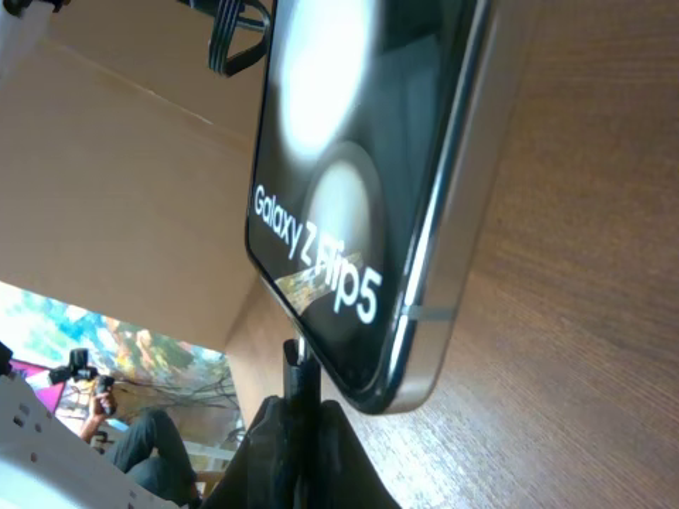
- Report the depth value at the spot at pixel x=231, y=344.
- Roughly 0.869 m
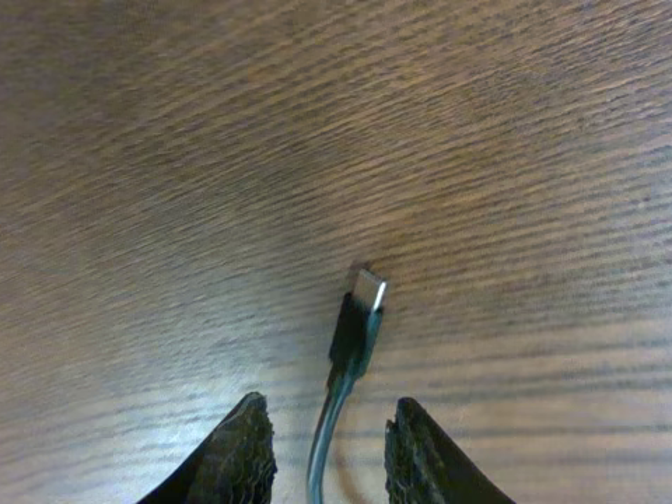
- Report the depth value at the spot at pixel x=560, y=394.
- Roughly 0.106 m
